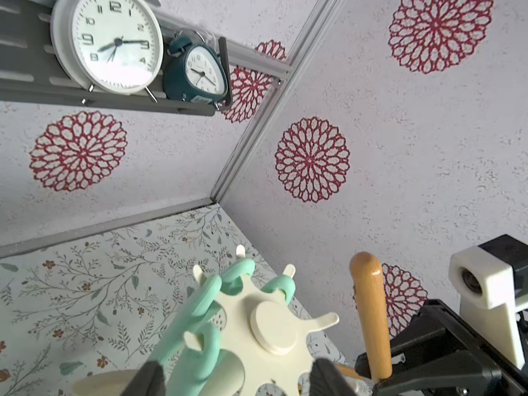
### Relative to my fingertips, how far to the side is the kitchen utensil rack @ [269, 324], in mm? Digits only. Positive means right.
12

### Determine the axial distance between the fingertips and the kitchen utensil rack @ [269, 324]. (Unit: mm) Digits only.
46

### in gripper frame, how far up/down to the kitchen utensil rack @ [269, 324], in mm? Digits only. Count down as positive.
30

